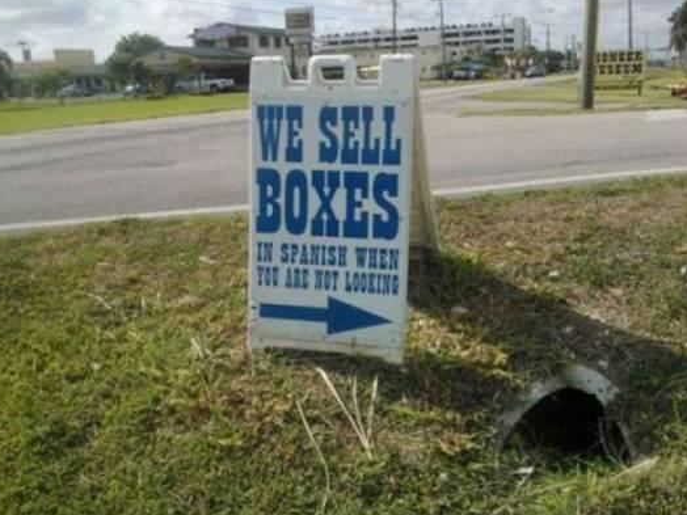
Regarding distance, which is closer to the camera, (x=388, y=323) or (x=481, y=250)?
(x=388, y=323)

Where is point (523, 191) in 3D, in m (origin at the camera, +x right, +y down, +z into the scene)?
(1.43, -0.52, 5.43)

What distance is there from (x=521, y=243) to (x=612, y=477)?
70.1 inches

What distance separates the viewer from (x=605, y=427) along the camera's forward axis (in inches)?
111

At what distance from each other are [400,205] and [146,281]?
1.79 metres

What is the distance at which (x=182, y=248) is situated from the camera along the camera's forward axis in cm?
444

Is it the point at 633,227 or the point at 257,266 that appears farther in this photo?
the point at 633,227

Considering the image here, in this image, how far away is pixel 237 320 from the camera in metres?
3.41

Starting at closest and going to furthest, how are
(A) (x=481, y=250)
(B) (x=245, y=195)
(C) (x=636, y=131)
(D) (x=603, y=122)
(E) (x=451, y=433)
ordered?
(E) (x=451, y=433) < (A) (x=481, y=250) < (B) (x=245, y=195) < (C) (x=636, y=131) < (D) (x=603, y=122)

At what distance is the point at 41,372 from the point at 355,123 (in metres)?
1.78

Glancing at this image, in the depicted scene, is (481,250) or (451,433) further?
(481,250)

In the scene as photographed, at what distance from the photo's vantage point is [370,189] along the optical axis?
9.44 ft

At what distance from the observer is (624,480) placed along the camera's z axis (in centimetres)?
237

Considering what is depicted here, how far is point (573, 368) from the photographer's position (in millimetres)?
2934

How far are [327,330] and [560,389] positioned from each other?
1.03 metres

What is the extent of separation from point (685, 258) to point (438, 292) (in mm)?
1337

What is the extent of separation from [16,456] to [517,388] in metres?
1.97

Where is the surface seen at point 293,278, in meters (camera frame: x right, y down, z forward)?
(-0.22, 0.09, 3.04)

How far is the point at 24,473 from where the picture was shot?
8.37 feet

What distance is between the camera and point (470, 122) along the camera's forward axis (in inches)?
573

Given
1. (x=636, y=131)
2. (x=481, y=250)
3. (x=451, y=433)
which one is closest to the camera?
(x=451, y=433)

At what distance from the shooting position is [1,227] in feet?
19.9

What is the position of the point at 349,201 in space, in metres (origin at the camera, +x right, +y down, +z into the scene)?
(0.02, -0.24, 2.91)
